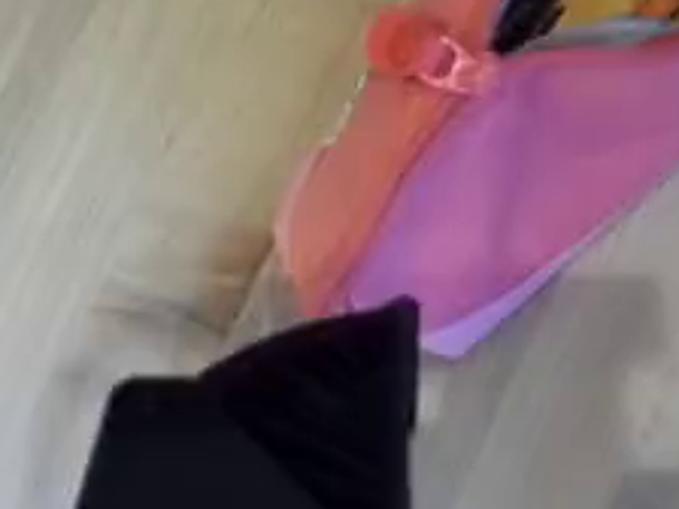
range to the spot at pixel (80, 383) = 368mm
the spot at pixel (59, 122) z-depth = 379mm
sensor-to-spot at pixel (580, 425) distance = 358mm
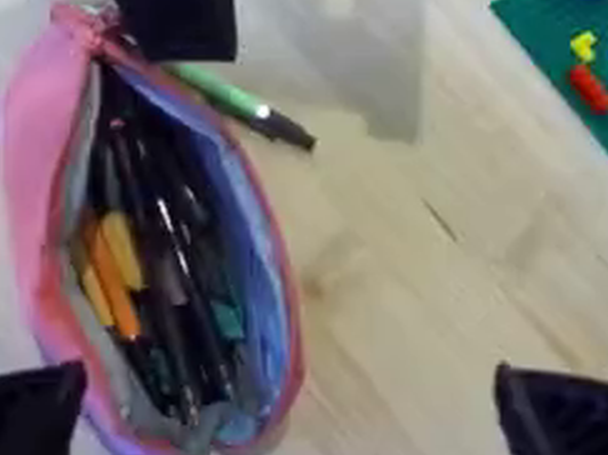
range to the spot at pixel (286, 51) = 528mm
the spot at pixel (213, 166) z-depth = 401mm
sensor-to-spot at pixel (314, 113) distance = 516mm
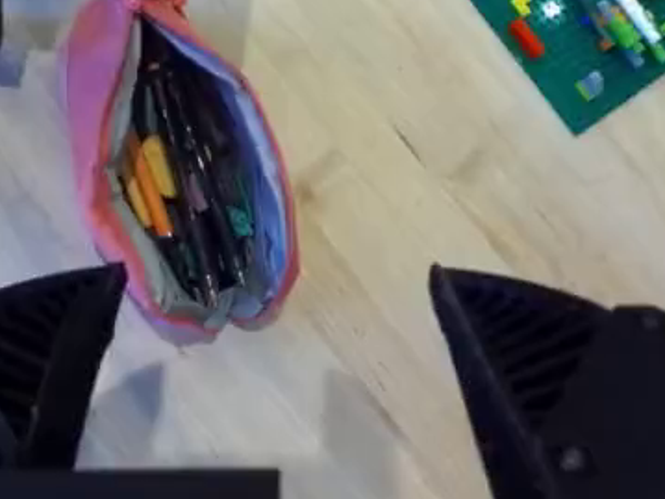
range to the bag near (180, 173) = 398mm
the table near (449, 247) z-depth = 472mm
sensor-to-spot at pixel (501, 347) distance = 143mm
